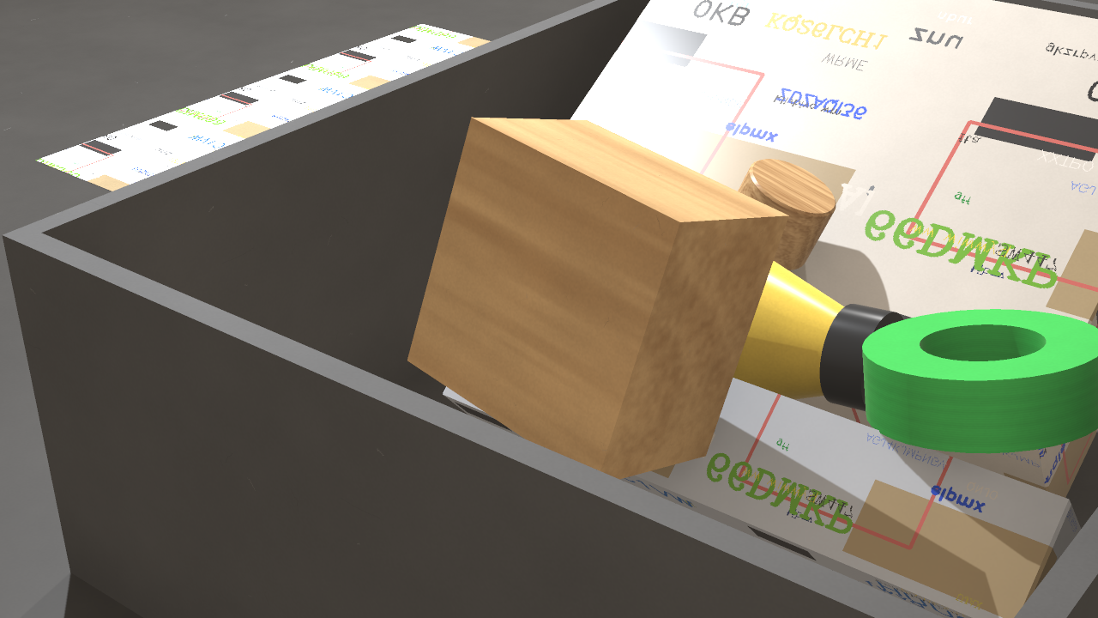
the block seen at x=593, y=292 camera distance	14.3 inches.
depth at the surface at x=677, y=421	15.1 inches.
closest to lens, the surface at x=657, y=385 or the surface at x=596, y=489	The surface at x=596, y=489.
the surface at x=157, y=228–the surface at x=223, y=304 distance	1.6 inches.
estimated depth of the surface at x=223, y=304	19.1 inches.
